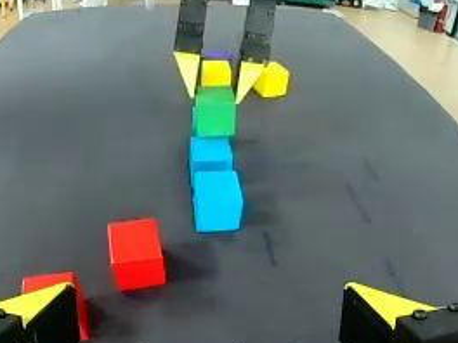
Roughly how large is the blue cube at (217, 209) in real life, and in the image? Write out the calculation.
Physical size ≈ 4.0 cm
Opposite edges: (217, 172), (217, 231)
Size in the image = 231 − 172 = 59 px
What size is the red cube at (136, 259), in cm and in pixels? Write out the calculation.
Physical size ≈ 4.2 cm
Opposite edges: (131, 220), (141, 289)
Size in the image = √((141 − 131)² + (289 − 220)²) = 70 px
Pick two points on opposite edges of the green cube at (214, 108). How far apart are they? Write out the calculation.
Physical size ≈ 3.9 cm
Opposite edges: (214, 87), (214, 135)
Size in the image = 135 − 87 = 48 px
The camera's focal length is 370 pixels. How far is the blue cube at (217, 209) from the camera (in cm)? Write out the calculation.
Distance from the camera = focal length × physical size / size in the image = 370 × 4.0 / 59 = 25.1 cm
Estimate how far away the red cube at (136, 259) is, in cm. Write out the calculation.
Distance from the camera = focal length × physical size / size in the image = 370 × 4.2 / 70 = 22.2 cm
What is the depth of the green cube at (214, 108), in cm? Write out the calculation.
Distance from the camera = focal length × physical size / size in the image = 370 × 3.9 / 48 = 30.1 cm
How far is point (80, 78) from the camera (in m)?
0.423
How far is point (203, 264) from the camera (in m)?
0.230
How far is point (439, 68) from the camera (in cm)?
263.1
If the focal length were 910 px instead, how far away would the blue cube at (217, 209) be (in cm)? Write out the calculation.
Distance from the camera = focal length × physical size / size in the image = 910 × 4.0 / 59 = 61.7 cm
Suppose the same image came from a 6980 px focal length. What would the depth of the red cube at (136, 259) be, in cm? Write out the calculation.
Distance from the camera = focal length × physical size / size in the image = 6980 × 4.2 / 70 = 418.8 cm
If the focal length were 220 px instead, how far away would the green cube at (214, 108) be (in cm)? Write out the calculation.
Distance from the camera = focal length × physical size / size in the image = 220 × 3.9 / 48 = 17.9 cm
